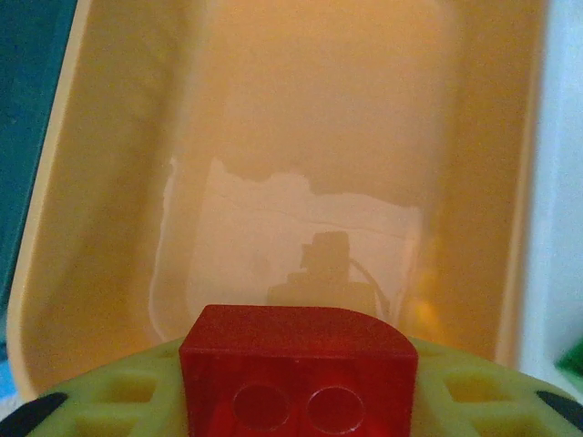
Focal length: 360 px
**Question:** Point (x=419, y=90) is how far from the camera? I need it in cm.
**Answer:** The z-distance from the camera to point (x=419, y=90) is 17.6 centimetres.

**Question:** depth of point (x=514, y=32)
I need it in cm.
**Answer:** The estimated depth of point (x=514, y=32) from the camera is 12.5 centimetres.

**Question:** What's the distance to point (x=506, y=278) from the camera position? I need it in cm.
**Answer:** The depth of point (x=506, y=278) is 10.6 centimetres.

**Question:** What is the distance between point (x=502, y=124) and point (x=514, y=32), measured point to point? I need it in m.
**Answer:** The estimated distance from point (x=514, y=32) to point (x=502, y=124) is 0.034 metres.

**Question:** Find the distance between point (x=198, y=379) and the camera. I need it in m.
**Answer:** Measured from the camera, point (x=198, y=379) is 0.067 metres away.

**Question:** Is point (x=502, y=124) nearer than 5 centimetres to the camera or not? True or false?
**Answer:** false

